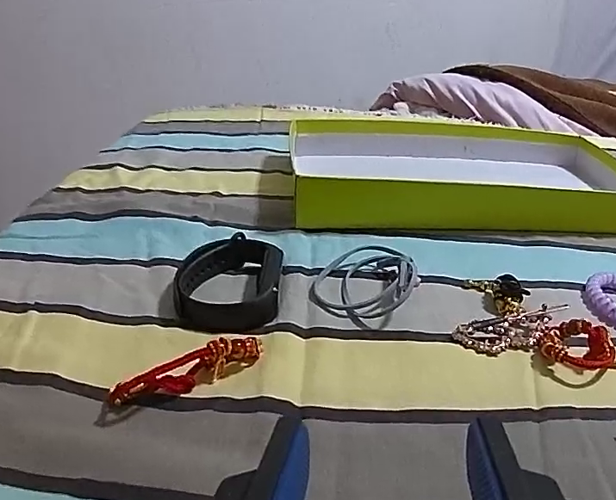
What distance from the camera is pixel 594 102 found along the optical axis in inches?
29.89

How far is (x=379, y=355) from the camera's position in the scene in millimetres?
229

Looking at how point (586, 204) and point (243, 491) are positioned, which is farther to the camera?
point (586, 204)

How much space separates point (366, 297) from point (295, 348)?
0.06m

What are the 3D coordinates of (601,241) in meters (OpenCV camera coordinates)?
(0.205, -0.009, 0.333)

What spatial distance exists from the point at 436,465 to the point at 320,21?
4.781ft

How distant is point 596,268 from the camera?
0.30 meters

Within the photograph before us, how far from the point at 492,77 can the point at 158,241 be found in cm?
73.5

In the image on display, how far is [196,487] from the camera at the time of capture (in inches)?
6.37

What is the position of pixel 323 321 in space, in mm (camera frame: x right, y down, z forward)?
(7, 34, 251)

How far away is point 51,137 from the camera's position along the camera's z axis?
1260 millimetres

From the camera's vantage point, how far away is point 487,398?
0.20 m

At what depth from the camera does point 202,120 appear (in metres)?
0.57

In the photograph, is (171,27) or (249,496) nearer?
(249,496)

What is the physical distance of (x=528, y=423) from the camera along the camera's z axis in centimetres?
18.7

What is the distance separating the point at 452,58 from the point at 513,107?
1.04 metres

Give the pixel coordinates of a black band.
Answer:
(230, 292)

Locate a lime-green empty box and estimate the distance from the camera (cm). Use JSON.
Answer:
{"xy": [480, 206], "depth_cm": 32.8}

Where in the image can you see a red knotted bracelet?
[187,369]

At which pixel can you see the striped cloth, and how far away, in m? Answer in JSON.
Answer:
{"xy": [49, 459], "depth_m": 0.168}

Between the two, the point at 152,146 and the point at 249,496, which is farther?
the point at 152,146
